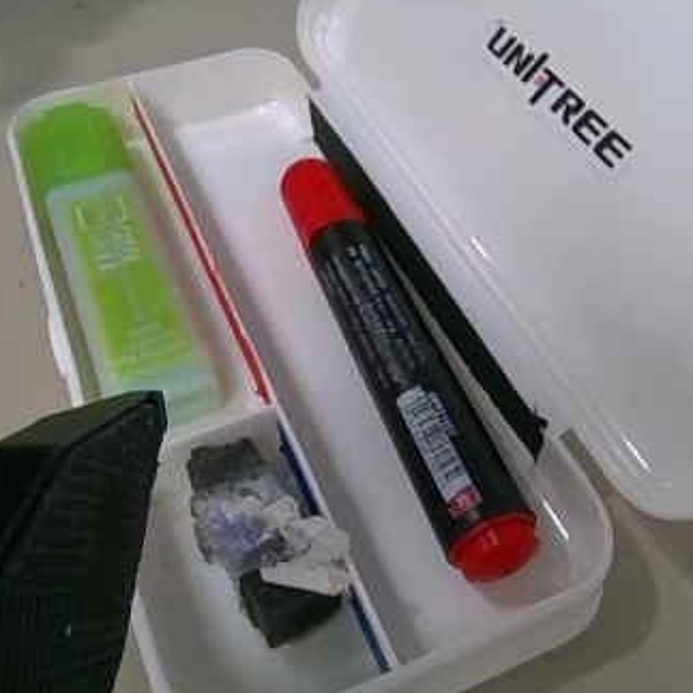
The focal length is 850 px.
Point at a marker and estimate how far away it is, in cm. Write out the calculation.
Position in the image: (395, 357)
Opposite edges: (368, 385), (440, 352)
Apparent size = √((440 − 368)² + (385 − 352)²) = 79 px
Physical size ≈ 1.8 cm
Distance = focal length × physical size ÷ apparent size = 850 × 1.8 ÷ 79 = 19.4 cm
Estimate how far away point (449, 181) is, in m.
0.226
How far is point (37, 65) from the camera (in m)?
0.322
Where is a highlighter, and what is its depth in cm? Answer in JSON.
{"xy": [129, 260], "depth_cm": 21.6}
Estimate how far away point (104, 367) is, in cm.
19.7
